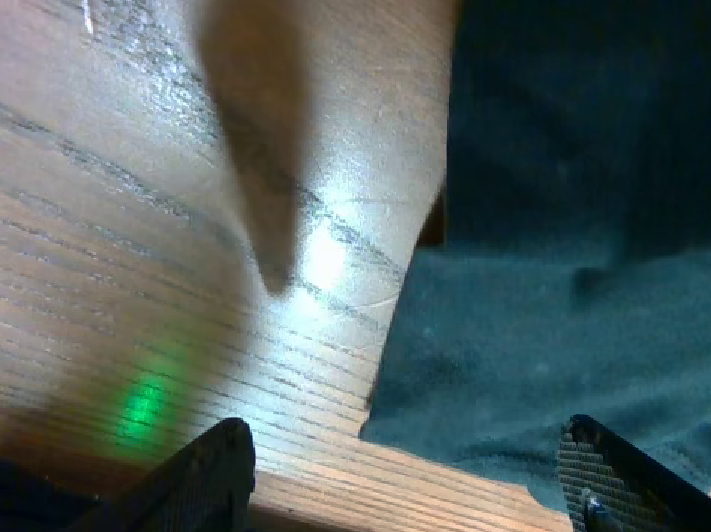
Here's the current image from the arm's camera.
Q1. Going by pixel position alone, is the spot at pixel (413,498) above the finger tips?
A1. Nope

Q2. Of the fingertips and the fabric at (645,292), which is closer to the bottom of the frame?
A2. The fingertips

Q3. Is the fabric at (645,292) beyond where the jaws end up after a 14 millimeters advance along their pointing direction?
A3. Yep

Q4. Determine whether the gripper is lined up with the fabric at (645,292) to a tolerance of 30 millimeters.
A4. Nope

